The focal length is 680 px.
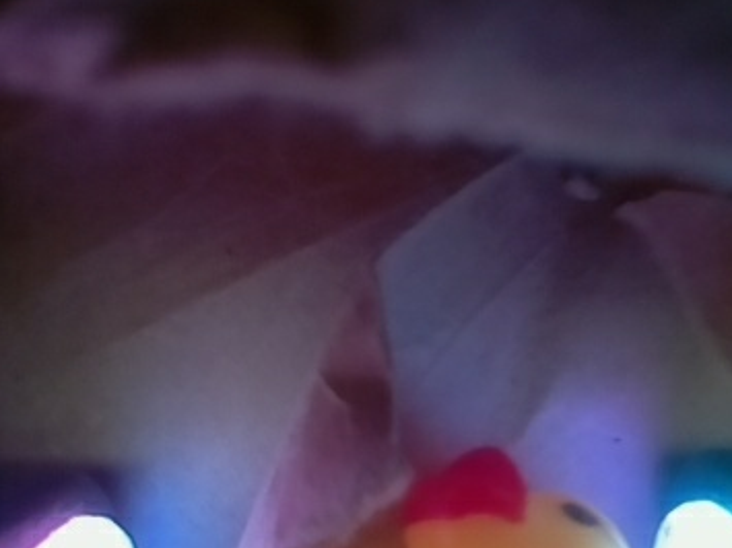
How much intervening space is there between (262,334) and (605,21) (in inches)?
1.98

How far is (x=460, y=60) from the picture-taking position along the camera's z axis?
7.4cm

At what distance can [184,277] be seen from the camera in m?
0.069

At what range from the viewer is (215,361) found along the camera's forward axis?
6.8cm

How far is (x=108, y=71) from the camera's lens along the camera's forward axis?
7.0cm

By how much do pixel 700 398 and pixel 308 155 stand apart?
0.050 m

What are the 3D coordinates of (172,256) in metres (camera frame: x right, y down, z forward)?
(-0.020, -0.002, 0.069)

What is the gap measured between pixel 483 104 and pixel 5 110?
50 mm

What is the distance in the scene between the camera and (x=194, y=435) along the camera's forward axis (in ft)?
0.220

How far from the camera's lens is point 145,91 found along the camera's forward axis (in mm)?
70

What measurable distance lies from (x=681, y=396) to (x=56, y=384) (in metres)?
0.065

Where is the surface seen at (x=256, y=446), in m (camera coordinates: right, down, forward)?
(-0.011, 0.017, 0.067)

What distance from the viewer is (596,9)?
7.4 cm

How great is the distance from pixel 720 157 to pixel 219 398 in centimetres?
6.1

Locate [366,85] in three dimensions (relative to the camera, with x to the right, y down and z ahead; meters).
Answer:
(0.000, -0.020, 0.073)

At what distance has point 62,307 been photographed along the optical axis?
0.067 meters

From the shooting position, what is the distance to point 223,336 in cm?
6.8
